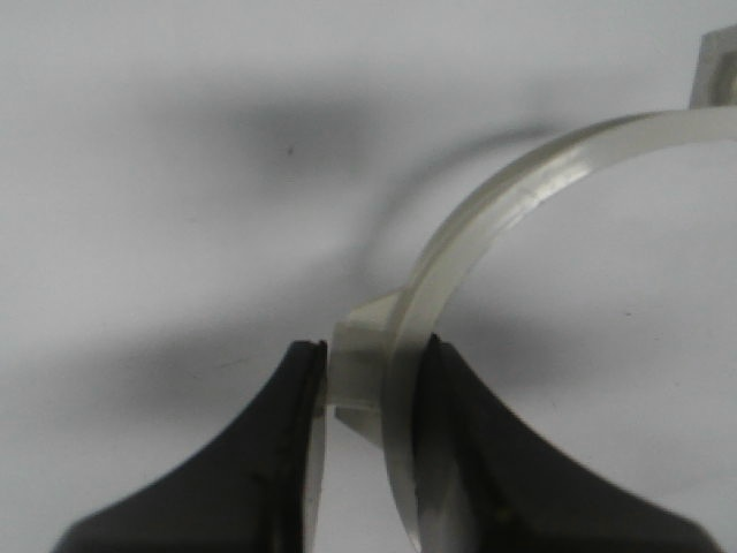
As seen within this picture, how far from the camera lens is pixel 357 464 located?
17.8 cm

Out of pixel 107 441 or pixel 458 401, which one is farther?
pixel 107 441

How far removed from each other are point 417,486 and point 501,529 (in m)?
0.059

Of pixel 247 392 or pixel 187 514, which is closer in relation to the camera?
pixel 187 514

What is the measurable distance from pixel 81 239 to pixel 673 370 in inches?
7.61

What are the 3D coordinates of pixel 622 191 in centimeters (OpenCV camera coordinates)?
(8.3, -1.9, 18.7)

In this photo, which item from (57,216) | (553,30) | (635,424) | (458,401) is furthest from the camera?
(635,424)

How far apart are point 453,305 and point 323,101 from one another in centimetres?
7.4

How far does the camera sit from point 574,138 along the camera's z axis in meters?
0.113

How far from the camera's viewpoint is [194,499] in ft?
0.211

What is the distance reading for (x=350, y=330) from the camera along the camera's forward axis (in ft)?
0.403

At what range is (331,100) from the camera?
0.541ft

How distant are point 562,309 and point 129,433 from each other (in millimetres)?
139

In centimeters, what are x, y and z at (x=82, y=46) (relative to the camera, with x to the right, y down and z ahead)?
(-7.6, -5.4, 15.1)

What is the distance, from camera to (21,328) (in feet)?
0.504

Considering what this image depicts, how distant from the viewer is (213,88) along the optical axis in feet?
0.519

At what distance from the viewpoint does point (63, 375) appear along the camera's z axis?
0.157m

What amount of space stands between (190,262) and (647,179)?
0.148m

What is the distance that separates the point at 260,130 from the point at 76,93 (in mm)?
48

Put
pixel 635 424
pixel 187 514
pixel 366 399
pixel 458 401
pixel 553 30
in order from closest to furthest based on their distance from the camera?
pixel 187 514
pixel 458 401
pixel 366 399
pixel 553 30
pixel 635 424

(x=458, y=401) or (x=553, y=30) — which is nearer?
(x=458, y=401)

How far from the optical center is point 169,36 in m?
0.155

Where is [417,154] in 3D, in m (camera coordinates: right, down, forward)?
(0.015, -0.029, 0.172)
